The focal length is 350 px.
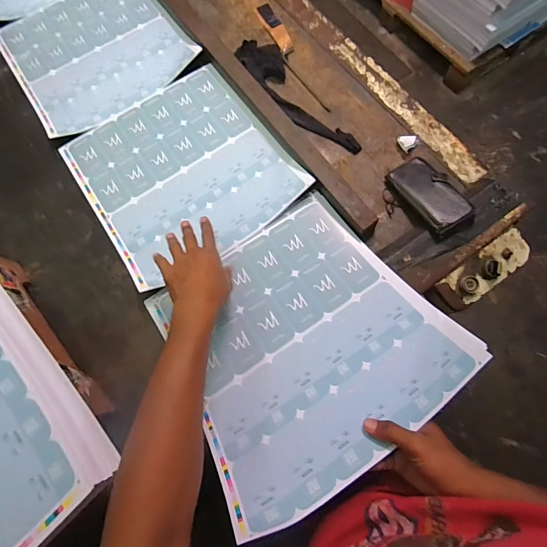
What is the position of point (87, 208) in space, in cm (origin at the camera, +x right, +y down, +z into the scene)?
(-35.1, -12.4, 69.0)

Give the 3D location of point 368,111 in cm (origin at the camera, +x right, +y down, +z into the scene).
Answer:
(19.5, -32.8, 67.9)

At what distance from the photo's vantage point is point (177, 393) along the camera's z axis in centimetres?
38.3

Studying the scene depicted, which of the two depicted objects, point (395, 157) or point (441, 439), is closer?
point (441, 439)

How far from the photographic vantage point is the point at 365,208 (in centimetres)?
58.1

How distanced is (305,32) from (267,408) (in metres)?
0.781

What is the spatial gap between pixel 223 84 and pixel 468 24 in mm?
1343

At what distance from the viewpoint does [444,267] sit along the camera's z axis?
0.560 meters

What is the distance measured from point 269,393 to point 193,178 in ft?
1.373

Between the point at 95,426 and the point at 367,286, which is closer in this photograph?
the point at 95,426

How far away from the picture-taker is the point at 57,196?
703mm

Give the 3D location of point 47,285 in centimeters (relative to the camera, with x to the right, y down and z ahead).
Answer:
(-39.9, 2.1, 65.8)

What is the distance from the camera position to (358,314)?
53.0cm

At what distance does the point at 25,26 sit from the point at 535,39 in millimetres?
2114

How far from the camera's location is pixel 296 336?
1.780 ft

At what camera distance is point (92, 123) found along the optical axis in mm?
735

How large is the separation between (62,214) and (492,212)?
79.0 centimetres

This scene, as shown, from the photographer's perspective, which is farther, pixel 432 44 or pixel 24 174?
pixel 432 44

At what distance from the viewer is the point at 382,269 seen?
1.828ft

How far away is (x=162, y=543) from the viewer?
31.0 centimetres

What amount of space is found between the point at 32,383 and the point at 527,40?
229.2cm

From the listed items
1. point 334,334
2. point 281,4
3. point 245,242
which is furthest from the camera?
point 281,4

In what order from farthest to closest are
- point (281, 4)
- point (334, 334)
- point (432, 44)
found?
point (432, 44), point (281, 4), point (334, 334)
